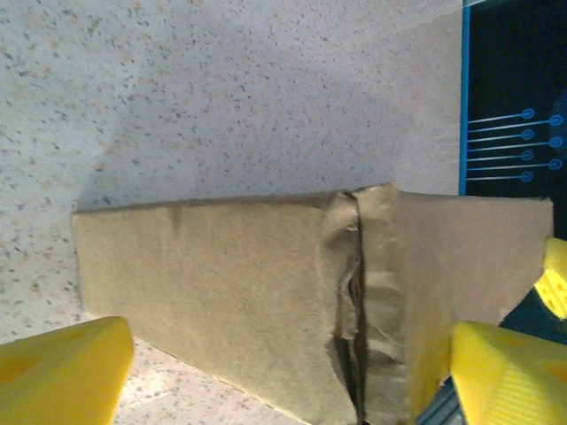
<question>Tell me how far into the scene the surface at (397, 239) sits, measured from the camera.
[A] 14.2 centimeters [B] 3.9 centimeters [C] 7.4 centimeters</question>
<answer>[C] 7.4 centimeters</answer>
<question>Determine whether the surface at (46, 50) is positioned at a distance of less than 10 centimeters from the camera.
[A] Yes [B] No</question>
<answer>[B] No</answer>
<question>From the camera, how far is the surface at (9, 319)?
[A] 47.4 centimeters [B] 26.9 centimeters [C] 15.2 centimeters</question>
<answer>[C] 15.2 centimeters</answer>
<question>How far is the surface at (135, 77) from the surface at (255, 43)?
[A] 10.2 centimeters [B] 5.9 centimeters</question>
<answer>[A] 10.2 centimeters</answer>
